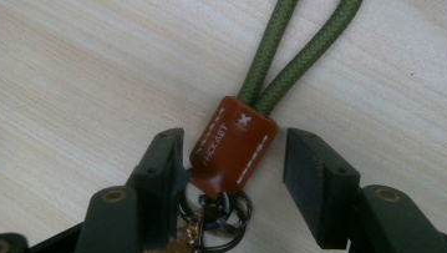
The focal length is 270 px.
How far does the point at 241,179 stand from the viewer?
0.358 feet

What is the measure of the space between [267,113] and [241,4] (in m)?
0.04

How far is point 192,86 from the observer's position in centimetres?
11.5

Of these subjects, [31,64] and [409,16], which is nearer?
[409,16]

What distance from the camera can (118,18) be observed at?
0.12 metres

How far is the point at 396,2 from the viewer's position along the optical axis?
0.10 meters

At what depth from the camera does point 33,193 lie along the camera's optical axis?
13.9 centimetres

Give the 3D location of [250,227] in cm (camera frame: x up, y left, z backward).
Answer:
(-4.5, -1.2, -12.1)

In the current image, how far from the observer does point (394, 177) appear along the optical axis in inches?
4.19

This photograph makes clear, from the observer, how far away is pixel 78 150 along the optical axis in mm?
130

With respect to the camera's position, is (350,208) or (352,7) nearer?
(350,208)

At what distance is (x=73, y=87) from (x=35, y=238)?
0.09 m

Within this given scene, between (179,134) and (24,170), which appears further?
(24,170)

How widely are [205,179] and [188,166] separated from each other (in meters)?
0.01

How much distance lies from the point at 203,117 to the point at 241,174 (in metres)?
0.03

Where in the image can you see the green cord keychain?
(312,55)

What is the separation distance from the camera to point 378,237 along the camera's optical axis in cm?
5.8

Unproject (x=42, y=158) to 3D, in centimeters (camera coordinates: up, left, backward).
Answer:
(-1.7, 9.4, -13.5)
